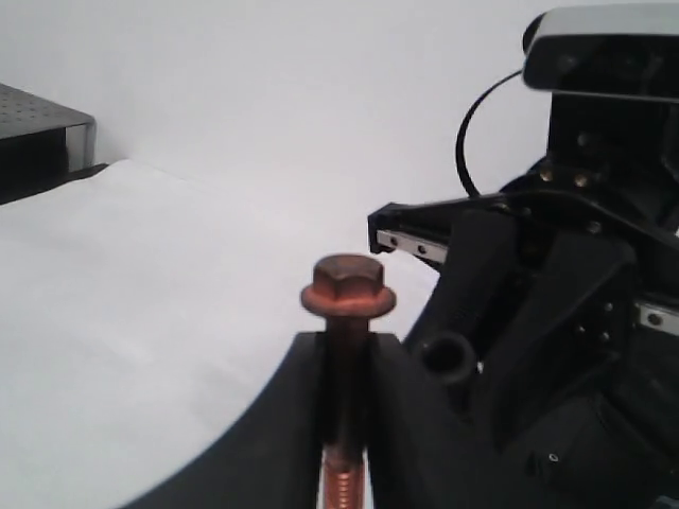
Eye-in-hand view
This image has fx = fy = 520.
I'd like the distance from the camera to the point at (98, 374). 43.3 cm or so.
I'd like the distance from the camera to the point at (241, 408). 43.4 cm or so.
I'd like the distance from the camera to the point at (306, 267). 66.0 cm or so.
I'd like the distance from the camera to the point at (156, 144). 76.5 cm or so.
